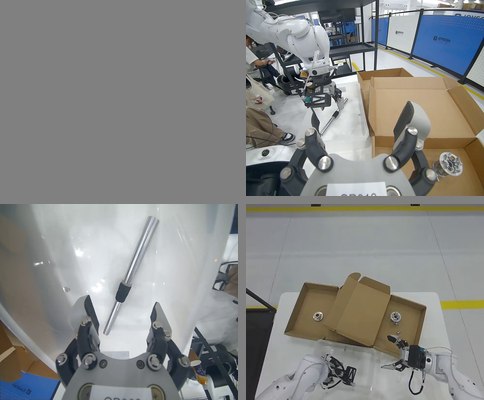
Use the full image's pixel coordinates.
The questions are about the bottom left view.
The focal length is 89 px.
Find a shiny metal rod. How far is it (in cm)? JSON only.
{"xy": [137, 252], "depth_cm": 12.9}
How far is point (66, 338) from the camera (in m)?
0.18
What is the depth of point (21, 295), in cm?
10.3
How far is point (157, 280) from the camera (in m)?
0.16
